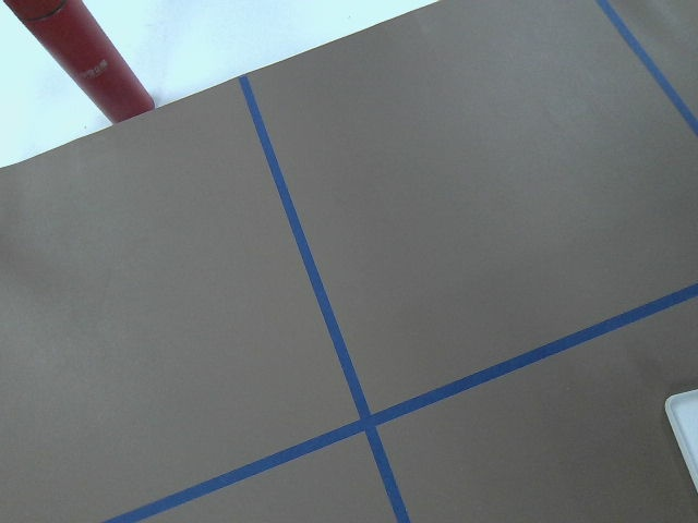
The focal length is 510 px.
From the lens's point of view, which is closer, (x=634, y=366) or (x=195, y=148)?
(x=634, y=366)

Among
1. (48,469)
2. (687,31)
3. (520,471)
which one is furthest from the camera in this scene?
(687,31)

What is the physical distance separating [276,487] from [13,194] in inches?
16.39

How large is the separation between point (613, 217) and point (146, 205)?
45.8 cm

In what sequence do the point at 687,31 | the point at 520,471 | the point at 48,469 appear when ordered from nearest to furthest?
the point at 520,471, the point at 48,469, the point at 687,31

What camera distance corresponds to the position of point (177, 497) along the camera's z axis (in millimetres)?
427

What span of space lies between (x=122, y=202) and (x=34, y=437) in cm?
23.7

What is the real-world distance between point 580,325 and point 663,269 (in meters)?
0.092

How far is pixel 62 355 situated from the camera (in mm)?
478

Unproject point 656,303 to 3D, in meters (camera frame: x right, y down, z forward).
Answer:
(0.267, 0.034, 0.442)

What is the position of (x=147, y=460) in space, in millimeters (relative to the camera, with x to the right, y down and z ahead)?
(-175, 170, 440)

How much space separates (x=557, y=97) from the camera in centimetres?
51.9

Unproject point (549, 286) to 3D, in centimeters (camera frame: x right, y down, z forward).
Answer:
(17.9, 1.9, 45.6)

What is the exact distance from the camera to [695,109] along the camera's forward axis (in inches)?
19.68

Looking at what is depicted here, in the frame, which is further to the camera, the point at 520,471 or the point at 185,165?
the point at 185,165

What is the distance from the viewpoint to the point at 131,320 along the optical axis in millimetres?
483

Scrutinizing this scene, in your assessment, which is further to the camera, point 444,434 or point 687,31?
point 687,31

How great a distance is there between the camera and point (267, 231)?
500 mm

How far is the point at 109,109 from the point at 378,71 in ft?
1.121

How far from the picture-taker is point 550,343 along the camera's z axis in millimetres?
439

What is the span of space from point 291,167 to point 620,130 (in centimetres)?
32.9

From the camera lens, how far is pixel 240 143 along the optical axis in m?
0.537

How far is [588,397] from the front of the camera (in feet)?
1.386
